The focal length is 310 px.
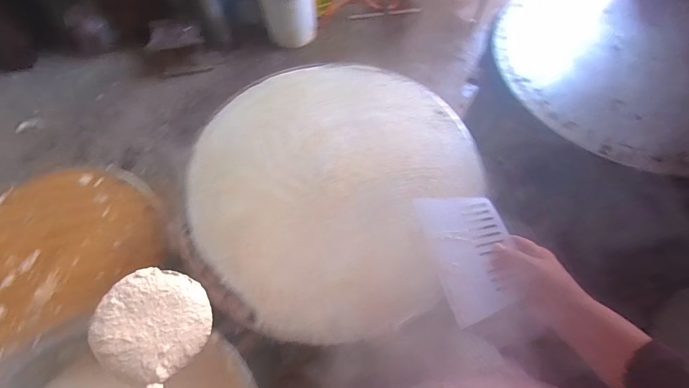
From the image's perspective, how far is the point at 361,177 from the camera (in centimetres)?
63.5

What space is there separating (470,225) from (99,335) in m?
0.473

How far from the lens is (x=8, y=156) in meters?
1.550

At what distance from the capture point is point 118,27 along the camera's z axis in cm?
167.2

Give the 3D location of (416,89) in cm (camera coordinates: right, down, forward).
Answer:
(17.5, -25.2, 75.1)

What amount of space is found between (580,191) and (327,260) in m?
0.624

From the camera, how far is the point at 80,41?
5.531ft

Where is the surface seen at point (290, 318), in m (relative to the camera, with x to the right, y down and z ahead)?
(-0.094, 0.216, 0.540)

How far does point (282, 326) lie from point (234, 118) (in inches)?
17.69

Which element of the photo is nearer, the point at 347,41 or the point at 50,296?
the point at 50,296

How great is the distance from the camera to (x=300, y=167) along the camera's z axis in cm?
64.4

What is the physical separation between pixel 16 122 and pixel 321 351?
2088 mm

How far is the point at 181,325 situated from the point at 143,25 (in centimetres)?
190.0

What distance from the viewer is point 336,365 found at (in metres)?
0.512

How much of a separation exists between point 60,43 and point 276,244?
1.988 m

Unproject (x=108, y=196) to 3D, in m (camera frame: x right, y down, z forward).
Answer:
(-0.645, 0.006, 0.851)

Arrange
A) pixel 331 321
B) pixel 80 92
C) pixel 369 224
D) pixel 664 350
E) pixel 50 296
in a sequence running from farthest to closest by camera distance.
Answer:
pixel 80 92, pixel 50 296, pixel 369 224, pixel 331 321, pixel 664 350

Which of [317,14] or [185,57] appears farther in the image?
[317,14]

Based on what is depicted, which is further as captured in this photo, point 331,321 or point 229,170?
point 229,170

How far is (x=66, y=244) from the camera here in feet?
2.616

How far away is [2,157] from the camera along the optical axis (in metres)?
1.548

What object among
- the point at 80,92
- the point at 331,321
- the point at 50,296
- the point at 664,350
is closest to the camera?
the point at 664,350

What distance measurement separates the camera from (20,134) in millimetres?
1593
